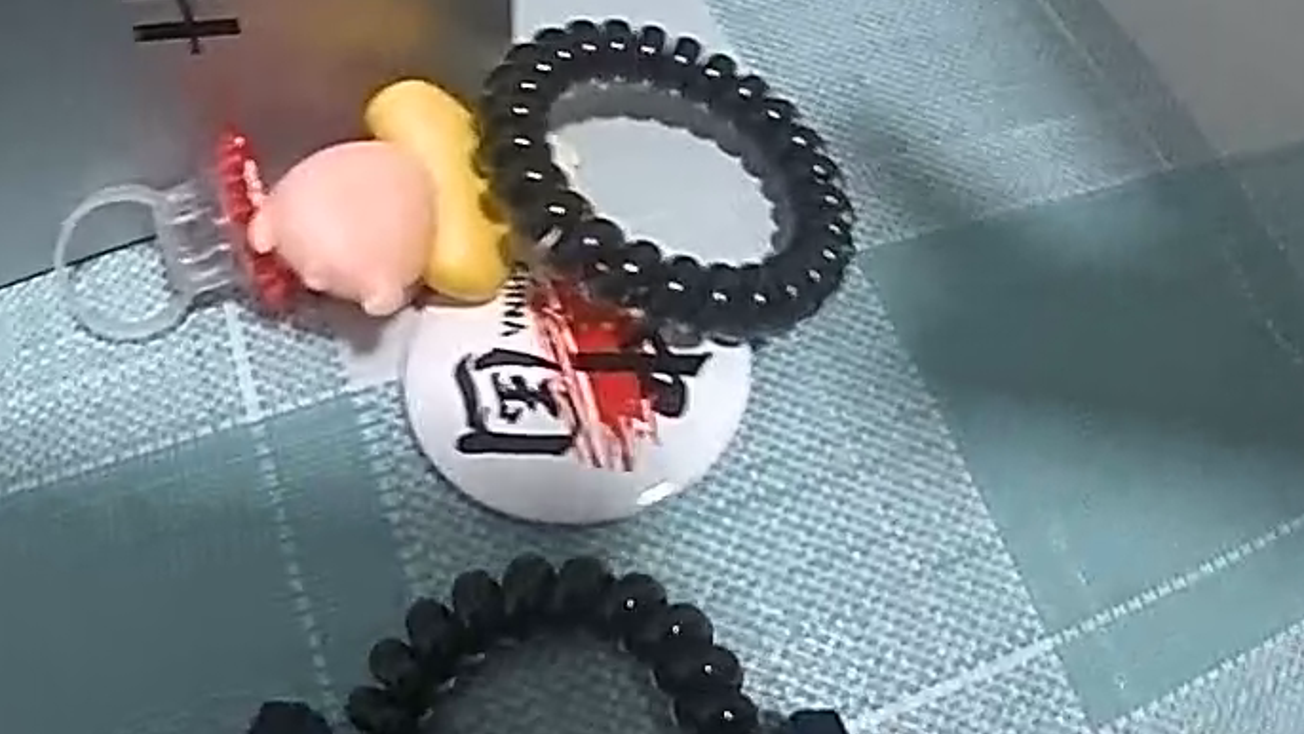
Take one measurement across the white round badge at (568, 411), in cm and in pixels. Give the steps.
Real size ≈ 4.0 cm
Endpoints: (405, 354), (713, 463)
Size in pixels = √((713 − 405)² + (463 − 354)²) = 327 px
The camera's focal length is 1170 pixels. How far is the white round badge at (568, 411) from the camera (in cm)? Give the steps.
Distance = focal length × real size ÷ size in pixels = 1170 × 4.0 ÷ 327 = 14.3 cm
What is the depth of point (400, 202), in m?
0.13
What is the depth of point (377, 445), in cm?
14.2
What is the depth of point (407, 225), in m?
0.13
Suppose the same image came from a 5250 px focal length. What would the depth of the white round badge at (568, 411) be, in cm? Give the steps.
Distance = focal length × real size ÷ size in pixels = 5250 × 4.0 ÷ 327 = 64.2 cm
